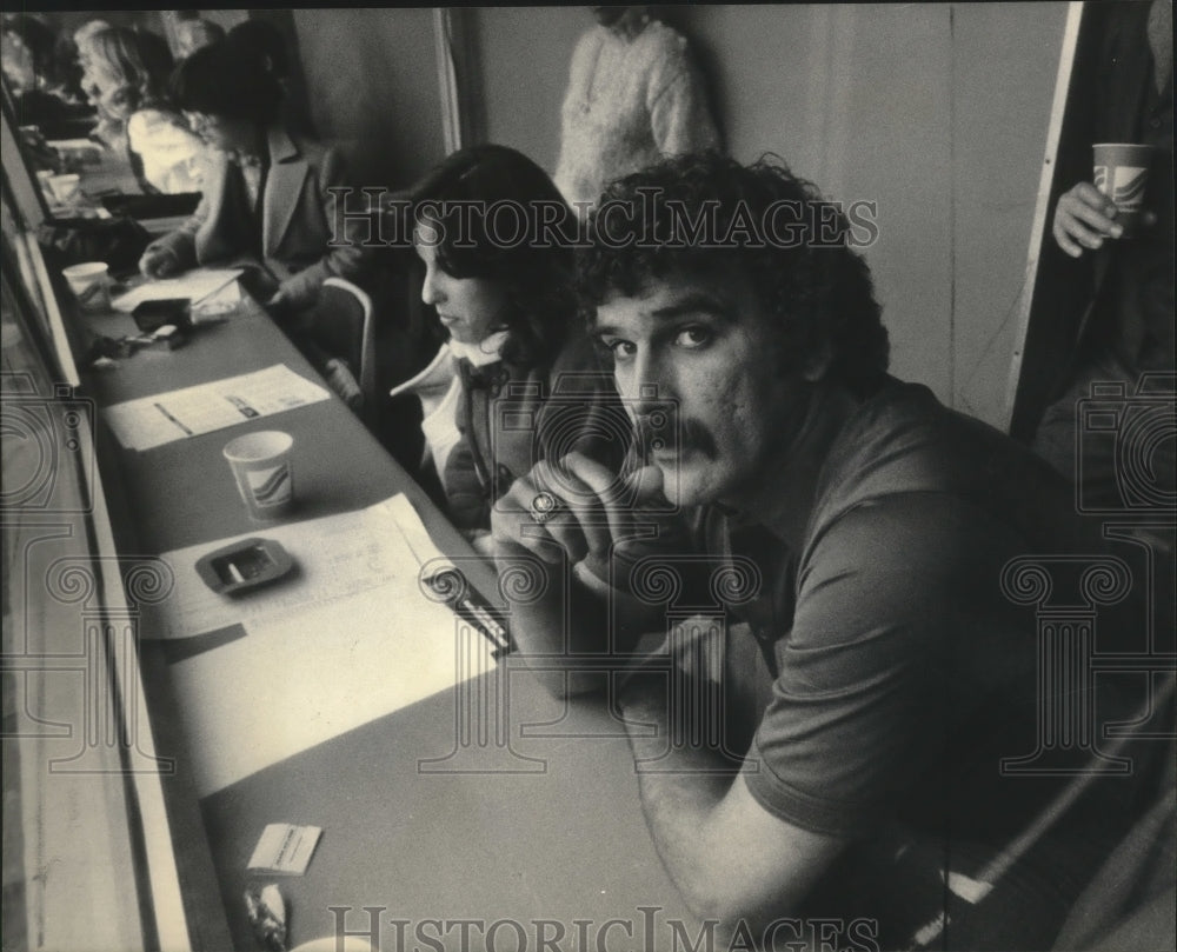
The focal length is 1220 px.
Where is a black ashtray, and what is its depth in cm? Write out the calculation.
Position in the image: (244, 566)
Edge pixels: (198, 574), (291, 558)
Size in pixels = √((291 − 198)² + (574 − 558)²) = 94 px
True size ≈ 9.1 cm
Depth = focal length × true size / size in pixels = 1220 × 9.1 / 94 = 118.1 cm
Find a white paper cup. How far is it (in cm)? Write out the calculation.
Position in the image: (1124, 180)
Edge pixels: (1117, 142), (1134, 237)
Size in pixels = √((1134 − 1117)² + (237 − 142)²) = 97 px
True size ≈ 8.3 cm
Depth = focal length × true size / size in pixels = 1220 × 8.3 / 97 = 104.4 cm
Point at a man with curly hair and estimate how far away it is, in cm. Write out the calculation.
Position in the image: (799, 584)
Edge pixels: (652, 172), (935, 943)
Size in pixels = √((935 − 652)² + (943 − 172)²) = 821 px
True size ≈ 70.5 cm
Depth = focal length × true size / size in pixels = 1220 × 70.5 / 821 = 104.8 cm
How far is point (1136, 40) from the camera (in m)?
1.04
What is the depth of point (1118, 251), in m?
1.09
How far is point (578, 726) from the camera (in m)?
1.13
